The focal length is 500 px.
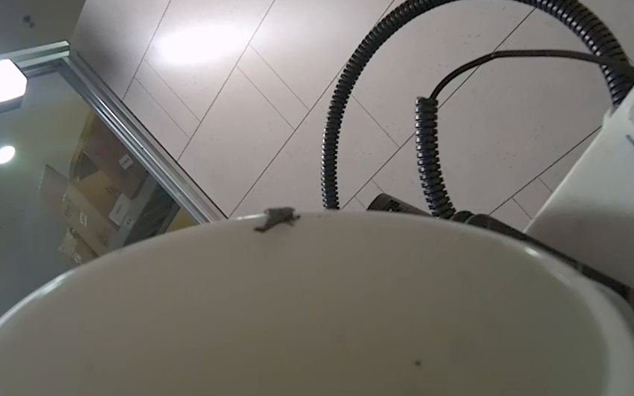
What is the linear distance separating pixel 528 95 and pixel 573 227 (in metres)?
0.417

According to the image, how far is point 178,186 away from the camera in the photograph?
819 mm

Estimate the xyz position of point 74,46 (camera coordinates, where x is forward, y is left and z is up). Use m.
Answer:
(0.848, 0.410, 0.238)

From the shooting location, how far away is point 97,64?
837 mm

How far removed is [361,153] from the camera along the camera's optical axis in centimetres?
67.1

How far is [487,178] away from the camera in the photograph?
0.604 meters

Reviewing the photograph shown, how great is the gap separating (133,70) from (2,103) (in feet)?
0.627

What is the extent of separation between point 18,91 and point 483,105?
637 mm

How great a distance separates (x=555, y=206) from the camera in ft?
0.589

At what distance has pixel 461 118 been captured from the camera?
59.4cm

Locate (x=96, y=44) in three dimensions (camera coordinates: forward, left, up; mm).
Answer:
(823, 362, 234)

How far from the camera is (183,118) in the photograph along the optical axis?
792 mm

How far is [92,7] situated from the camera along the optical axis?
0.798 m

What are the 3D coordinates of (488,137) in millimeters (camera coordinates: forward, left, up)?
(586, -201, 63)

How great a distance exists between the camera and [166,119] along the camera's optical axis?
80.9 cm
